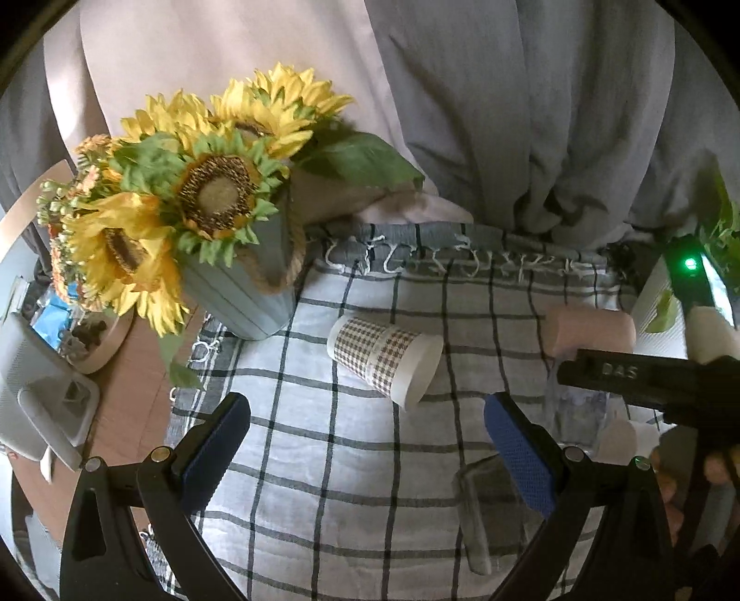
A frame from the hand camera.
point (524, 459) z distance from camera (centimetres): 7.1
more distant of point (360, 236) / point (535, 438): point (360, 236)
farther item, point (214, 437) vs point (370, 246): point (370, 246)
measured depth of point (390, 209) (centimetres): 36.2
